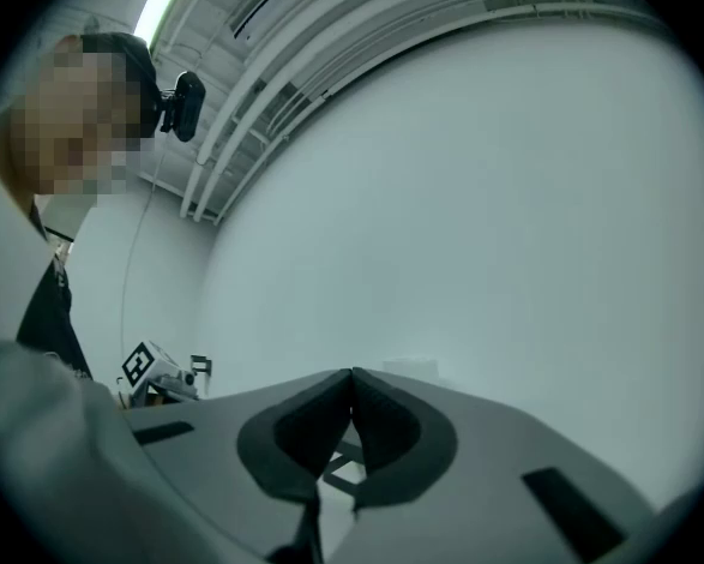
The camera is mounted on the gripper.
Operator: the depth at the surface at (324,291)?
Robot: 38.9 cm.
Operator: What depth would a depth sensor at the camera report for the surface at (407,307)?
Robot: 26.5 cm.
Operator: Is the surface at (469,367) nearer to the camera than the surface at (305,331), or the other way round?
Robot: The surface at (469,367).
